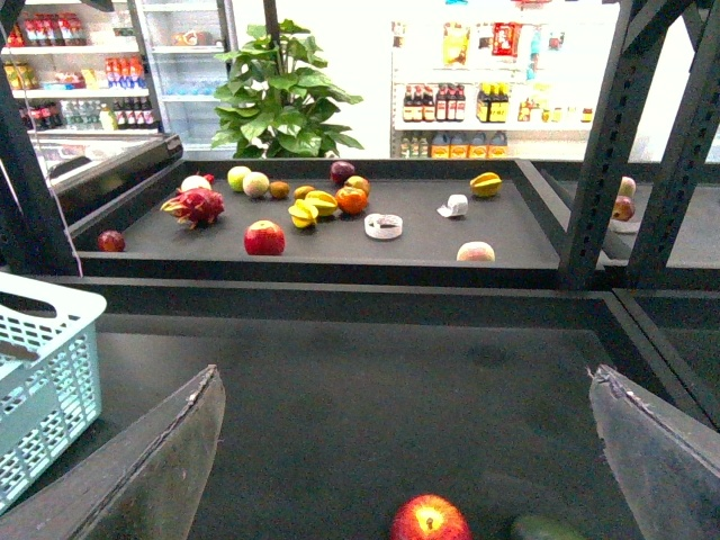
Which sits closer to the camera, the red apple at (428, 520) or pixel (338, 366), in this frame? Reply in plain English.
The closer one is the red apple at (428, 520).

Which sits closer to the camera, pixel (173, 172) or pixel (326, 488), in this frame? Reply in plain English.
The closer one is pixel (326, 488).

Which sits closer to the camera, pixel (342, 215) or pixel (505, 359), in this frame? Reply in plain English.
The closer one is pixel (505, 359).

